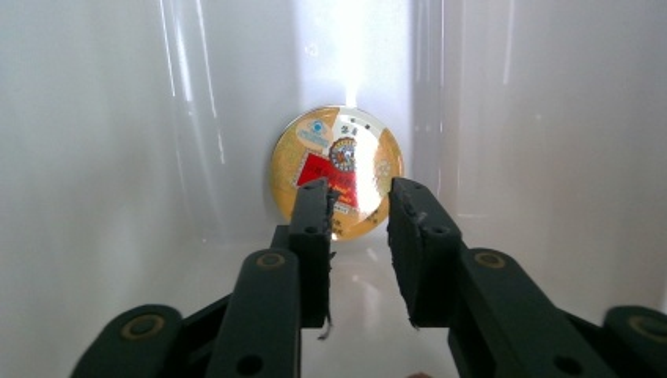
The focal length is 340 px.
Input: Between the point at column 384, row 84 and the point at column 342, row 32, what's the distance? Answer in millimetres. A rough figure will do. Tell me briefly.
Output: I get 36 millimeters.
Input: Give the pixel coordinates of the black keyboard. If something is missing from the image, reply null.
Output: null
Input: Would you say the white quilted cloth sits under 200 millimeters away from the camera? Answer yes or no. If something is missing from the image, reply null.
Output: null
